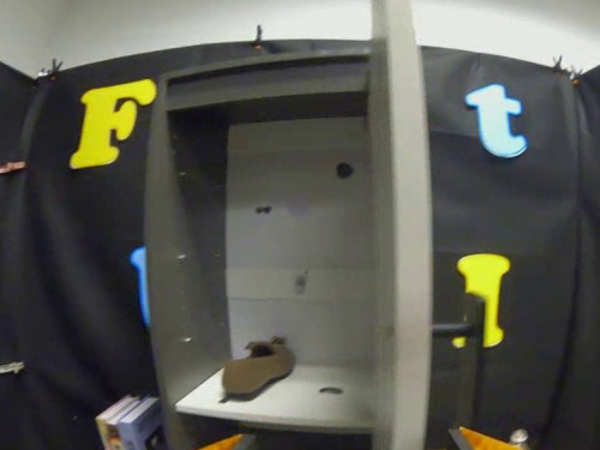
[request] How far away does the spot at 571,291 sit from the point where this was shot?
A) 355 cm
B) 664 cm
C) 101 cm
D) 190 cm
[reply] C
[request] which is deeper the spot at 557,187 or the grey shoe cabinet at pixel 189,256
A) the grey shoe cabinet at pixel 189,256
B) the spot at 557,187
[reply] B
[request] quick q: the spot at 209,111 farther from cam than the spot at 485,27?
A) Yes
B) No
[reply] B
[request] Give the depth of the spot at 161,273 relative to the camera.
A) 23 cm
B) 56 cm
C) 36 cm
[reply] B
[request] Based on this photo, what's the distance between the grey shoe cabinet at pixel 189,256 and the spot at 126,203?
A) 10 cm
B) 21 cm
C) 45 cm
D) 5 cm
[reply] C
